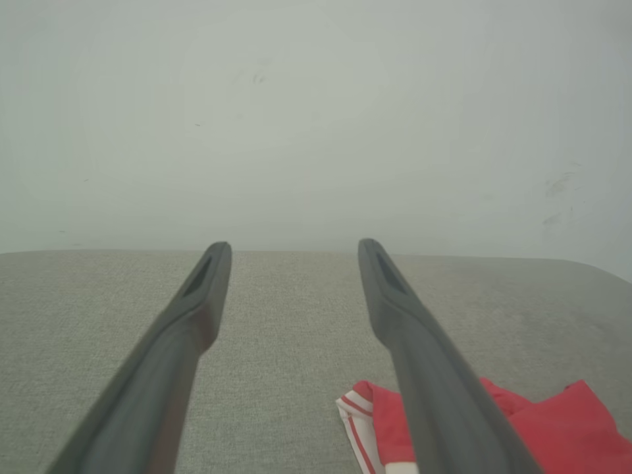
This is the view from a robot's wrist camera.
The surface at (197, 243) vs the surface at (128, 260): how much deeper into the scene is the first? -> Along the optical axis, the surface at (197, 243) is offset behind the surface at (128, 260) by 24.3 centimeters.
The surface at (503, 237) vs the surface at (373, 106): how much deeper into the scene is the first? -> Along the optical axis, the surface at (503, 237) is offset behind the surface at (373, 106) by 19.4 centimeters.
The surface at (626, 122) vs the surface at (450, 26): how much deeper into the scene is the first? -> Along the optical axis, the surface at (626, 122) is offset behind the surface at (450, 26) by 15.2 centimeters.
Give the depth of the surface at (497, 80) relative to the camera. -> In camera coordinates, the surface at (497, 80) has a depth of 64.0 centimeters.
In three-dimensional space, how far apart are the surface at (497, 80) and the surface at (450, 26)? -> The surface at (497, 80) and the surface at (450, 26) sit about 15.1 centimeters from each other.
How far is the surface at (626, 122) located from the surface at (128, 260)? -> The distance separating the surface at (626, 122) and the surface at (128, 260) is roughly 108.0 centimeters.
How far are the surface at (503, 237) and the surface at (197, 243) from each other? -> The real-world distance between the surface at (503, 237) and the surface at (197, 243) is approximately 73.6 centimeters.
